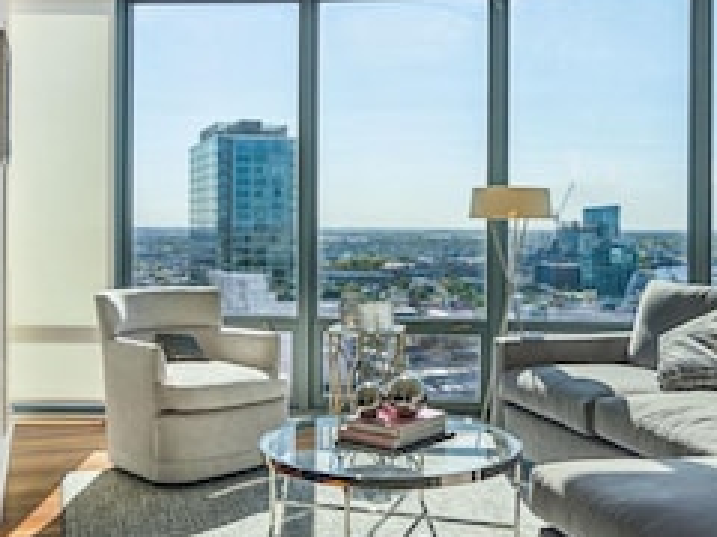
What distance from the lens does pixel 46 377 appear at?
560cm

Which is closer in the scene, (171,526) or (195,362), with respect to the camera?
(171,526)

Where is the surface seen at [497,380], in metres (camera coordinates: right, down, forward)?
(0.69, 0.54, 4.55)

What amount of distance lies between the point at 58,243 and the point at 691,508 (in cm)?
427

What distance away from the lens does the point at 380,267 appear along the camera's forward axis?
561 cm

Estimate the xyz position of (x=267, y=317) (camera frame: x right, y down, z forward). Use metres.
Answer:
(-0.54, 0.29, 5.68)

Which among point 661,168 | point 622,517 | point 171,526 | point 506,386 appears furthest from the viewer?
point 661,168

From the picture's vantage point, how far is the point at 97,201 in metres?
5.55

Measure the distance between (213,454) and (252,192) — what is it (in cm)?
195

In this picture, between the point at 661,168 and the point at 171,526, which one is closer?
the point at 171,526

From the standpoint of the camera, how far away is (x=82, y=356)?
5614 millimetres

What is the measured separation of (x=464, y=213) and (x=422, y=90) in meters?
0.78

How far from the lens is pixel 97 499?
4.01 m

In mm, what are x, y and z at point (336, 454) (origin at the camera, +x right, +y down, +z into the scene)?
(-67, 603, 3058)

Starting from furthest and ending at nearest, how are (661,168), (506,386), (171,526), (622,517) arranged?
(661,168) → (506,386) → (171,526) → (622,517)

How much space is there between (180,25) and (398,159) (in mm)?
1549

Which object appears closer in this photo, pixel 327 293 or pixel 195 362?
pixel 195 362

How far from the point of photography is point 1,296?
432cm

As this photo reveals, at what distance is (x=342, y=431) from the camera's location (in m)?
3.15

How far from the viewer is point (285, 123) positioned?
221 inches

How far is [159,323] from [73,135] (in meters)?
1.52

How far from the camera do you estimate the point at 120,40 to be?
219 inches

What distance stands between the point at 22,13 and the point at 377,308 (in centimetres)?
330
